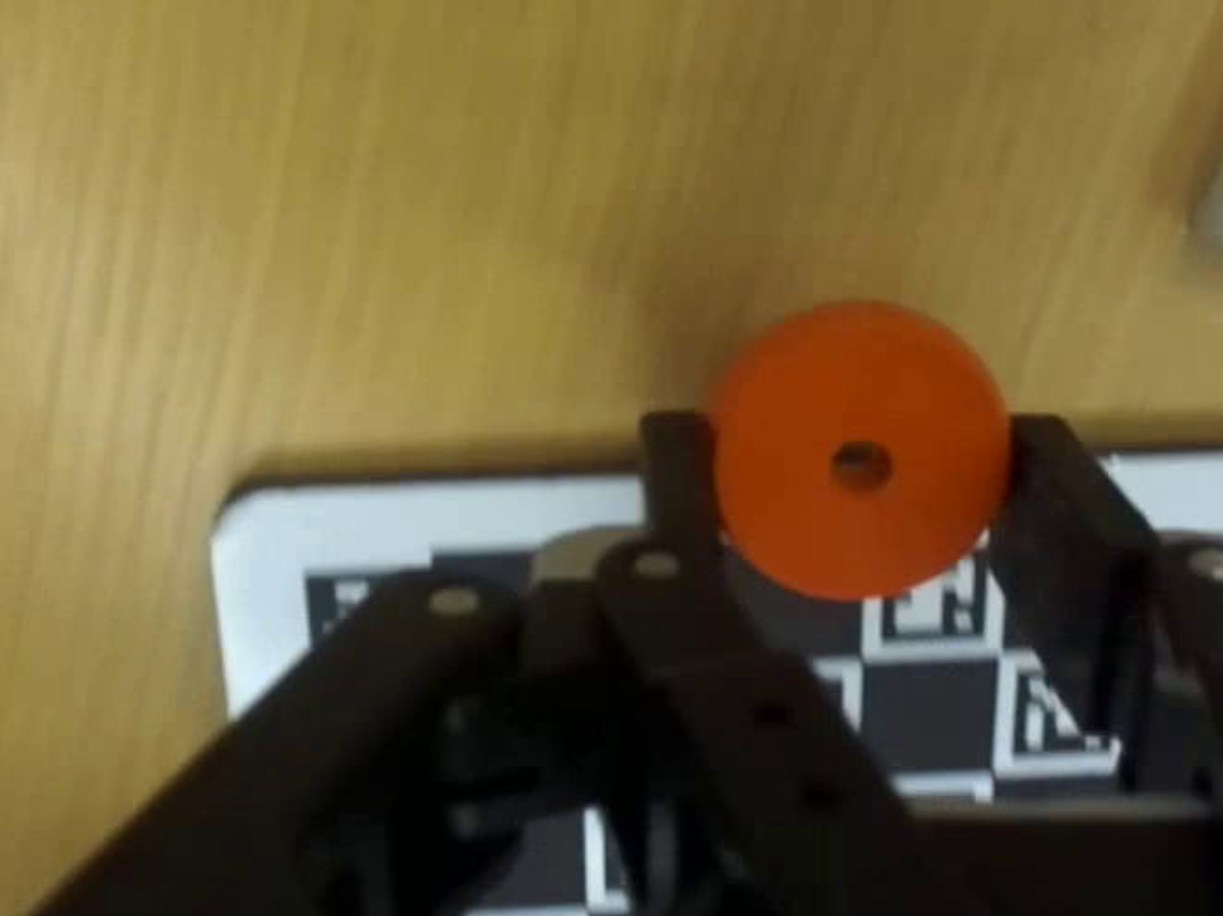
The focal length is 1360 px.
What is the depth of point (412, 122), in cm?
17.1
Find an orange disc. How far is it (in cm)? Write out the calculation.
Location: (856, 397)
Endpoints: (853, 301), (870, 597)
Apparent size = √((870 − 853)² + (597 − 301)²) = 296 px
Actual size ≈ 3.5 cm
Depth = focal length × actual size / apparent size = 1360 × 3.5 / 296 = 16.1 cm
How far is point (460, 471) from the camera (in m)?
0.188
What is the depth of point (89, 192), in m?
0.172
